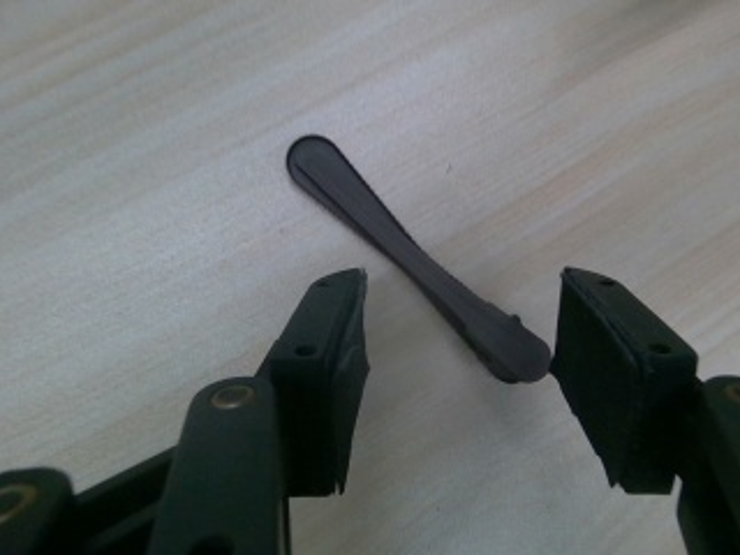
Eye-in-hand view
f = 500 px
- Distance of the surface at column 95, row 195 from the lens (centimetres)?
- Looks like 11.9 centimetres.
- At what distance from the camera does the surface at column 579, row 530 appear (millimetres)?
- 129 millimetres, roughly.
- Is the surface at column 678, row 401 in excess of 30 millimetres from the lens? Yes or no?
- yes
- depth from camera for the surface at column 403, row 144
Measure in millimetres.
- Close to 128 millimetres.
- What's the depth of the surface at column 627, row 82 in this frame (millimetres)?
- About 135 millimetres from the camera.
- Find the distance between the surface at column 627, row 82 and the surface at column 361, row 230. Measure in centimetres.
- Straight line: 8.7 centimetres.
